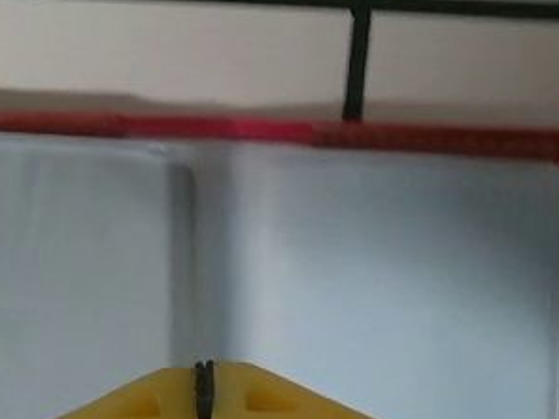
In this picture, how far from the camera is point x=221, y=191? [millimeters]
Somewhere near 152 millimetres.
How far is point x=161, y=91 located from point x=112, y=187? [millimeters]
Looks like 23 millimetres.
So how far away from us is point x=50, y=85 in this picture? [millimeters]
Somewhere near 167 millimetres.
Guess how far point x=469, y=287 is from the lens. [millimeters]
About 141 millimetres from the camera.
the depth at point x=170, y=284? [millimeters]
I'd estimate 158 millimetres.
How much distance separates the camera from point x=101, y=308? [millimeters]
Point x=101, y=308 sits about 165 millimetres away.
Taking depth into account, what's the distance between point x=101, y=308 and point x=221, y=191? [millimeters]
It comes to 40 millimetres.
Find the depth of point x=112, y=187. [millimeters]
159 millimetres, roughly.
